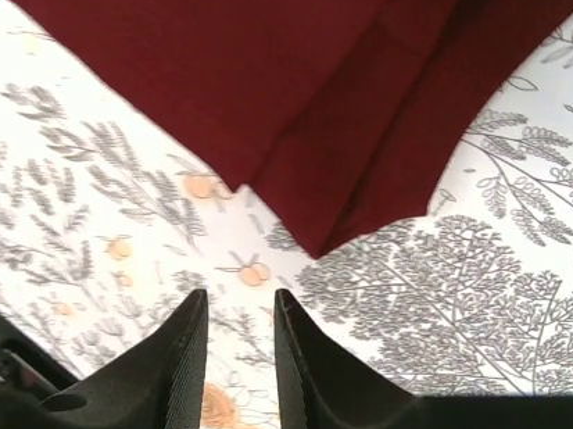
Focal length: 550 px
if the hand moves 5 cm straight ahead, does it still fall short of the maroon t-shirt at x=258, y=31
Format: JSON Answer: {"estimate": true}
